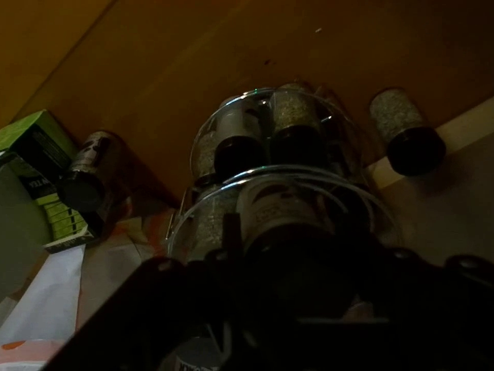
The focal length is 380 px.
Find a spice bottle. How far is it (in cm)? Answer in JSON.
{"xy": [415, 143], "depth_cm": 31.3}
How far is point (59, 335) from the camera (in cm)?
42.0
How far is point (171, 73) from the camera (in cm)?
38.3
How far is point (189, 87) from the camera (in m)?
0.391
